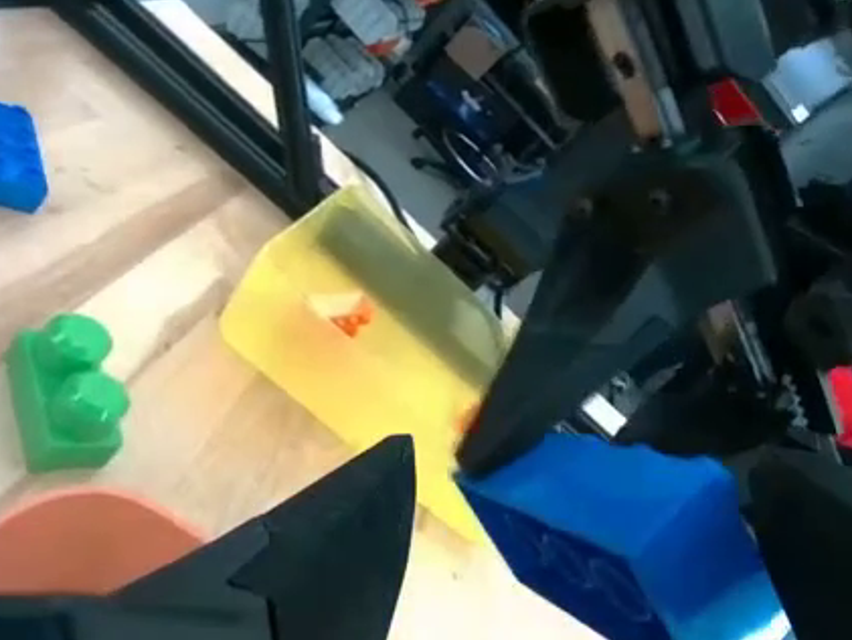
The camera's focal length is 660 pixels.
The forward offset of the small green block seen at (69, 402) from the gripper's fingertips along the tool axis is 15 cm.
To line the gripper up with the small green block seen at (69, 402), it needs to move 20 cm left.
Along the camera's viewing axis, the blue block seen at (614, 523) is 10 cm out.
